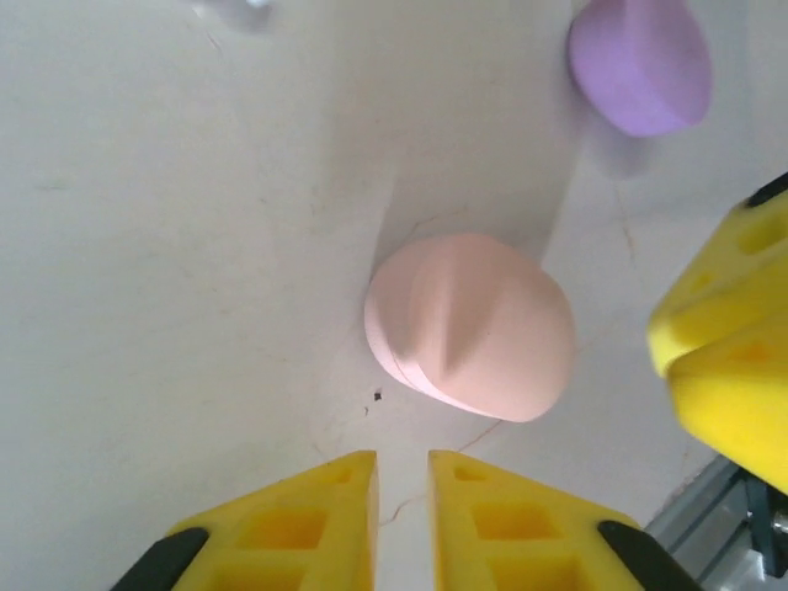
Is the gripper's aim off from the pink oval charging case seen at <474, 325> by more than 0.04 metres?
(a) No
(b) Yes
a
To keep away from the purple oval case seen at <640, 63>, should the gripper head left or head right?
(a) left
(b) right
a
In the wrist camera image, which vertical direction is the purple oval case seen at <640, 63> from the pink oval charging case seen at <474, 325>? Pick down or up.
(a) up
(b) down
a
